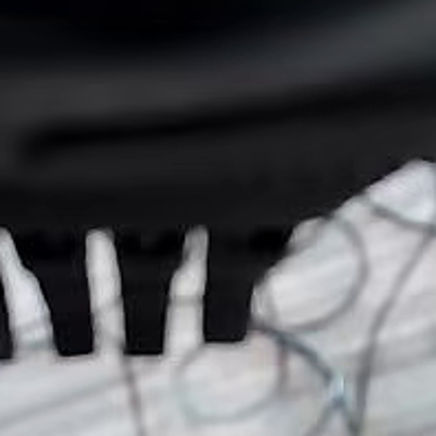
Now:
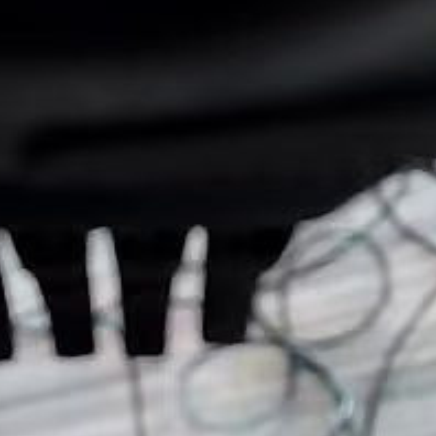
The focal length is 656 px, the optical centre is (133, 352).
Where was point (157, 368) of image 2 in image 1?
[155, 367]
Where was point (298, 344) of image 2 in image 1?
[285, 330]
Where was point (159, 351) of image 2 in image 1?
on the gripper
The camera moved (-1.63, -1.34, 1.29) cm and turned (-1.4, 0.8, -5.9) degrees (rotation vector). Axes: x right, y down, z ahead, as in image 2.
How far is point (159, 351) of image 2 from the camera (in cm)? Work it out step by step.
Same point in image 1: it moves with the camera, so can't triangulate
Depth ≈ 13.3 cm
